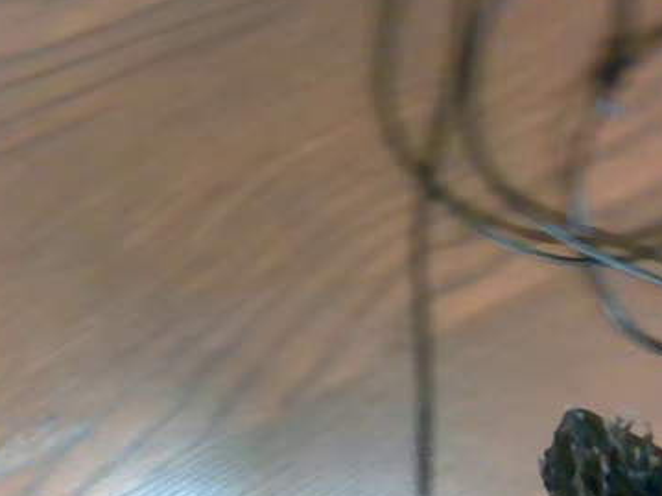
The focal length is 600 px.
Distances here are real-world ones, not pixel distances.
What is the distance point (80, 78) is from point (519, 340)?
10.95 inches

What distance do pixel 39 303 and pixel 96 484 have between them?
0.105m

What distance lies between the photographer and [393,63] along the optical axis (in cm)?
33.3

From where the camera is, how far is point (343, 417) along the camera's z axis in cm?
33.0

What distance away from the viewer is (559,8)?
1.131 ft

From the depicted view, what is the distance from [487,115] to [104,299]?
231 millimetres

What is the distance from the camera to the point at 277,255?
32.5 centimetres

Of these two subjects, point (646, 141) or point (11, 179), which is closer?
point (11, 179)

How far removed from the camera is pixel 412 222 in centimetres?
33.5

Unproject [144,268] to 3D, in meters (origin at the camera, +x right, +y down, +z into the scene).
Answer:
(-0.102, 0.011, 0.316)

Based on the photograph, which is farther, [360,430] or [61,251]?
[360,430]

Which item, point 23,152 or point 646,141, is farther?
point 646,141

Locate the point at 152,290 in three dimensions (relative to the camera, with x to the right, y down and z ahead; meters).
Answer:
(-0.098, 0.023, 0.317)

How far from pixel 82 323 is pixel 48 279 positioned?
3.1 cm

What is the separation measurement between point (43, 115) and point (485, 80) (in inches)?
9.49

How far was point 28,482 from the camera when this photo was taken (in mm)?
308

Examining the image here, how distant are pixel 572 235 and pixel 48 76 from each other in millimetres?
297

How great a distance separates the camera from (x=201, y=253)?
32.0 centimetres

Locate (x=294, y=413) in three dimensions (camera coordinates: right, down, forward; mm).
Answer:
(-21, 91, 327)

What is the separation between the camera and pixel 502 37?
34.1 cm

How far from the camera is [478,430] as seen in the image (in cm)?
34.0
